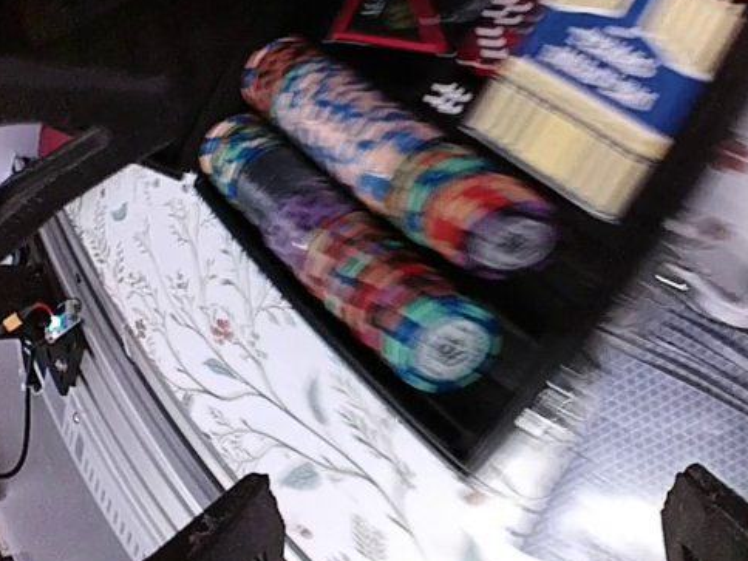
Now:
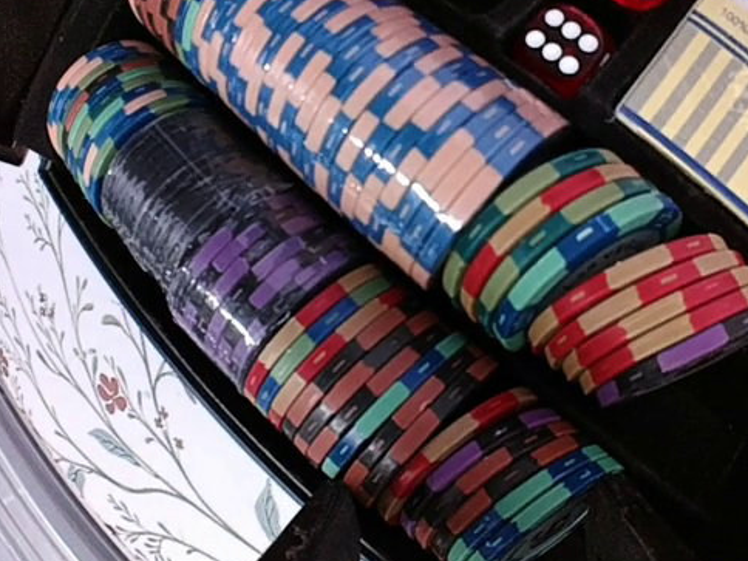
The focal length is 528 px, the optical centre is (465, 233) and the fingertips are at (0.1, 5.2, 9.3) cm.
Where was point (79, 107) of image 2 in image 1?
[223, 146]
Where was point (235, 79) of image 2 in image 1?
[298, 129]
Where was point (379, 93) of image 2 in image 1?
[359, 130]
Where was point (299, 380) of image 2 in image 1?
[323, 257]
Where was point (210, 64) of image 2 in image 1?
[287, 123]
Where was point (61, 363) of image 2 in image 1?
[188, 318]
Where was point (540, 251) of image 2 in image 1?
[419, 186]
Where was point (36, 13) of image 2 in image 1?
[192, 96]
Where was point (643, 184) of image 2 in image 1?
[469, 157]
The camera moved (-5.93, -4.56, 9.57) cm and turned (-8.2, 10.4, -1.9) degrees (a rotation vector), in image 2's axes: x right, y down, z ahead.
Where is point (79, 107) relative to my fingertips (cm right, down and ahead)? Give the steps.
Match in image 1: (223, 146)
Lens distortion: too large to triangulate
Depth by eye ≈ 9.8 cm
Right of the camera ≈ -9.1 cm
Down from the camera ≈ -3.0 cm
Offset = (right, down, depth) - fingertips = (-9.1, -3.0, 9.8) - (0.1, 5.2, 9.3) = (-9.2, -8.2, 0.5) cm
If I closed now, would that point be between the fingertips? no
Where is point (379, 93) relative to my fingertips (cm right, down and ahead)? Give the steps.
Match in image 1: (359, 130)
Lens distortion: small
Without the rotation = (359, 130) rotated by (8.2, -10.4, 1.9) degrees = (253, 35)
Parallax in x = 253 - 379 = -126 px
Pixels from centre = 253 - 465 = -212 px
Depth = (focal length * move right - pixels from centre * move ahead) / parallax = (528 * (-5.93) - (-212) * 9.57) / (-126) = (-3131.04 - (-2028.84)) / (-126) = -1102.2 / (-126) = 8.7 cm
Right of the camera = (x - centre x) * depth / focal length = (379 - 465) * 8.7 / 528 = -1.4 cm
Down from the camera = (y - centre y) * depth / focal length = (93 - 233) * 8.7 / 528 = -2.3 cm
Offset = (right, down, depth) - fingertips = (-1.4, -2.3, 8.7) - (0.1, 5.2, 9.3) = (-1.5, -7.5, -0.6) cm
If I closed now, would that point be between the fingertips? no
